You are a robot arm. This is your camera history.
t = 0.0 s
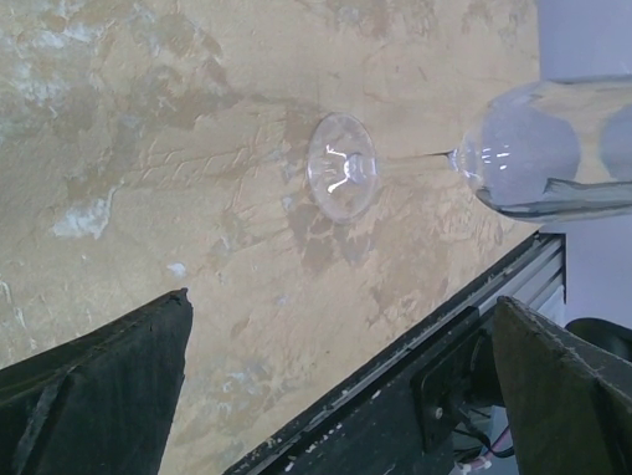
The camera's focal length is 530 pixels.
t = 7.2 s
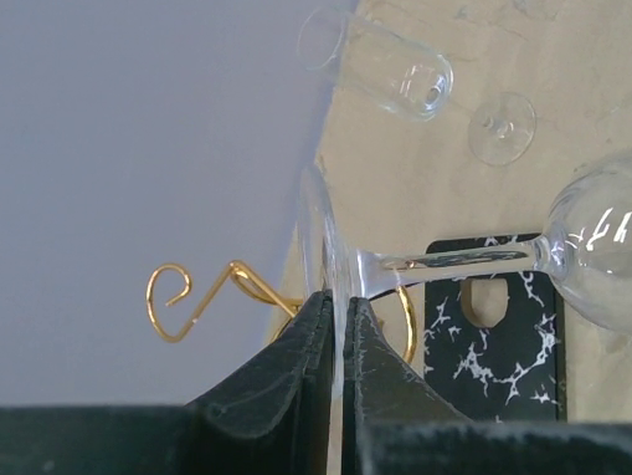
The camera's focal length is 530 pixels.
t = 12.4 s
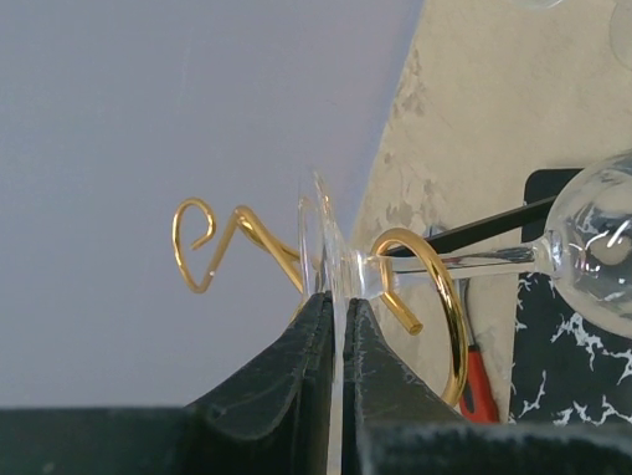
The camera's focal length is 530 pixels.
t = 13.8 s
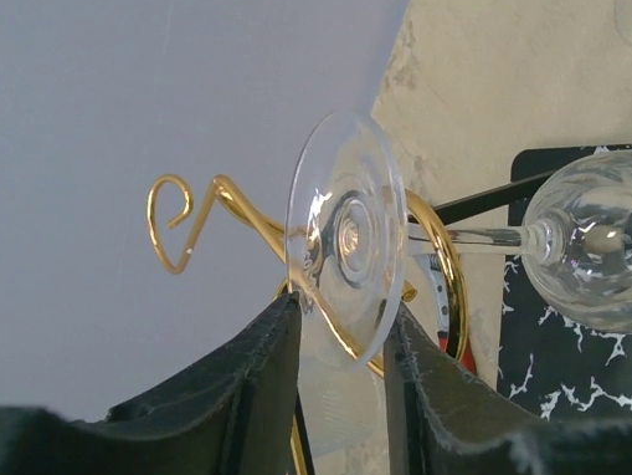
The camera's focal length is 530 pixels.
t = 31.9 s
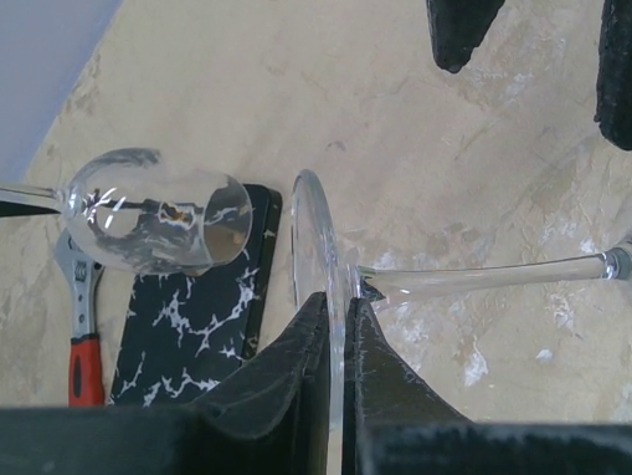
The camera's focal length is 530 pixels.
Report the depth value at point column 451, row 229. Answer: approx. 0.387 m
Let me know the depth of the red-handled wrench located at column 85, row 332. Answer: approx. 0.555 m
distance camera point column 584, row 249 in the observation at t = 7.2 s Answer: approx. 0.173 m
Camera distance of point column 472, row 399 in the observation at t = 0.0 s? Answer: approx. 0.470 m
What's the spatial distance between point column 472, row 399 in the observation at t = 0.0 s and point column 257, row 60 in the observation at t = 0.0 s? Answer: approx. 0.349 m
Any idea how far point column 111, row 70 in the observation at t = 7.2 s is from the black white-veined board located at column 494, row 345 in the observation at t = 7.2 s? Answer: approx. 0.462 m
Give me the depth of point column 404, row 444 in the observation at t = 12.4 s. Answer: approx. 0.033 m
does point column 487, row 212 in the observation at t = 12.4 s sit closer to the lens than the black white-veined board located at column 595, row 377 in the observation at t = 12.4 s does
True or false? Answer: false
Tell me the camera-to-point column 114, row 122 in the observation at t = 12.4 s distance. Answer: approx. 0.506 m
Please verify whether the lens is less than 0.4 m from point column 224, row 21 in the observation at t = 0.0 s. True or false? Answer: true
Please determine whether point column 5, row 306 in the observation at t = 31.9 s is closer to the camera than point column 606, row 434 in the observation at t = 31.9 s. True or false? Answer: false
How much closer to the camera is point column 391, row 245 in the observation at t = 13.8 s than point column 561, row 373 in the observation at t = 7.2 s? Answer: 0.309 m
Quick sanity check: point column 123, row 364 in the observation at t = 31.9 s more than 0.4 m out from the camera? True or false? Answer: true
